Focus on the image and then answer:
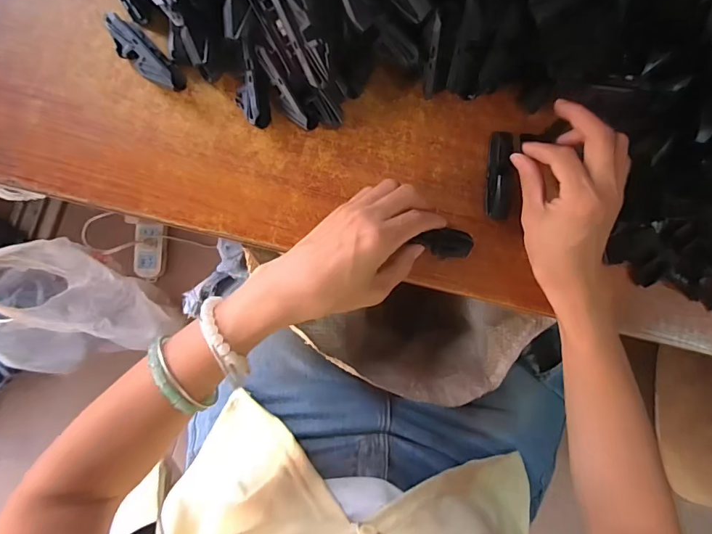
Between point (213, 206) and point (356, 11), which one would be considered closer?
point (356, 11)

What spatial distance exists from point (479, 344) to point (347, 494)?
0.218 metres

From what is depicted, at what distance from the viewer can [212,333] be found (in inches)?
11.61

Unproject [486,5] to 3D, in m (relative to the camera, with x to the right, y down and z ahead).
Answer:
(0.096, -0.192, 0.284)

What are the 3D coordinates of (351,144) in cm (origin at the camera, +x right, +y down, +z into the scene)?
(-0.2, -10.4, 35.0)

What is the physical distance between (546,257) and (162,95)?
1.060 feet

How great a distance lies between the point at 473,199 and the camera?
35.3 cm

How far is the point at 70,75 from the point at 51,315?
408mm

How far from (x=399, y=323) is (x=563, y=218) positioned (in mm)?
309

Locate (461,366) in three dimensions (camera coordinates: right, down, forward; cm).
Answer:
(12.1, 10.9, 47.8)

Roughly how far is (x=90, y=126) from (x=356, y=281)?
244mm

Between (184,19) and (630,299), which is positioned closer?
(184,19)

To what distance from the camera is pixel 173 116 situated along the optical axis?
1.136 ft

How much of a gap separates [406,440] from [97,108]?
1.309 ft

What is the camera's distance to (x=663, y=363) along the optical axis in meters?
0.854

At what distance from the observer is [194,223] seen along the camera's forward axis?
34.9 centimetres

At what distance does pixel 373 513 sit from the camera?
344 mm

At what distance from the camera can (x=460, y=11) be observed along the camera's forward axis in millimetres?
272

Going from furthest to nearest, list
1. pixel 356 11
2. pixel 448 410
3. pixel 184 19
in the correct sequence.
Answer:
pixel 448 410 > pixel 184 19 > pixel 356 11

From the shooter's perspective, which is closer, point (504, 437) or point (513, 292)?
point (513, 292)

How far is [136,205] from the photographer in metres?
0.344

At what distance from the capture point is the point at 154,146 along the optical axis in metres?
0.345

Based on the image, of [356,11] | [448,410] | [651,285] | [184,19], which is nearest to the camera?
[356,11]
